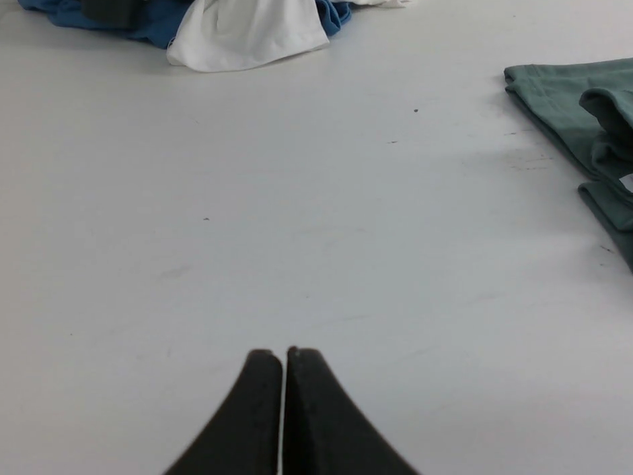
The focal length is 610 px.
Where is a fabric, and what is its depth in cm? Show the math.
Pixel: (249, 27)
Opposite edges: (179, 30), (323, 30)
Size in pixels = 323 - 179 = 144 px
Actual size ≈ 12.9 cm
Depth = focal length × actual size / size in pixels = 610 × 12.9 / 144 = 54.6 cm
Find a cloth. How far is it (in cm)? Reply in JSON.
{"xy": [613, 108], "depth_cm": 36.2}
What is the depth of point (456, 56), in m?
0.519
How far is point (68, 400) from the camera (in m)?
0.282
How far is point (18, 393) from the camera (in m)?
0.288
